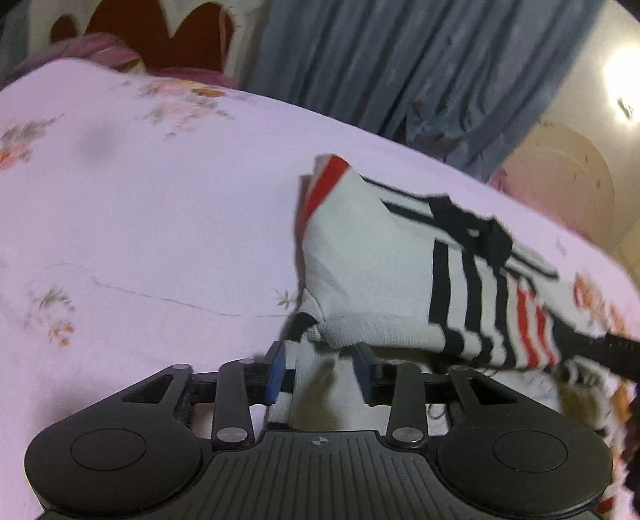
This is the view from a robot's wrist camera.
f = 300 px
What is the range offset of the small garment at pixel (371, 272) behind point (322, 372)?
2.1 inches
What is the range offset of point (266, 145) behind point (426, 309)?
3.9 inches
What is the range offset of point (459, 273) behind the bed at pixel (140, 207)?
2.6 inches
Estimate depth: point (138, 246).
7.2 inches
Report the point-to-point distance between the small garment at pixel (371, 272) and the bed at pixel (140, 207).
7.5 inches
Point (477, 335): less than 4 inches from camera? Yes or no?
no
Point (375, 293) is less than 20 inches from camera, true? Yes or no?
yes
